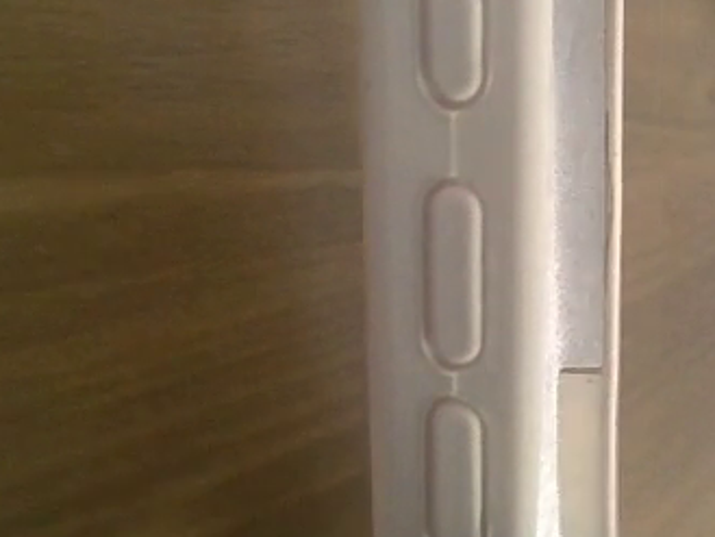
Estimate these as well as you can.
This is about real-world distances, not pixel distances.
Q1. how far between pixel [70, 57] and pixel [205, 46]
A1. 1.9 centimeters

Q2. how far between pixel [46, 129] and pixel [161, 196]
A2. 1.6 centimeters

Q3. how far between pixel [3, 57] and pixel [18, 333]
A3. 3.0 centimeters

Q4. Judging by depth only, is pixel [161, 196] nearer to the viewer than pixel [381, 279]?
A4. No

Q5. Estimate how far from the lens pixel [70, 57] is.
A5. 10.3 centimeters

Q6. Estimate depth: pixel [205, 46].
A6. 11.6 centimeters

Q7. I want to know how far pixel [18, 333] is from the camera.
A7. 9.8 centimeters

Q8. Is pixel [3, 57] in excess of 8 centimeters from the lens?
A8. Yes

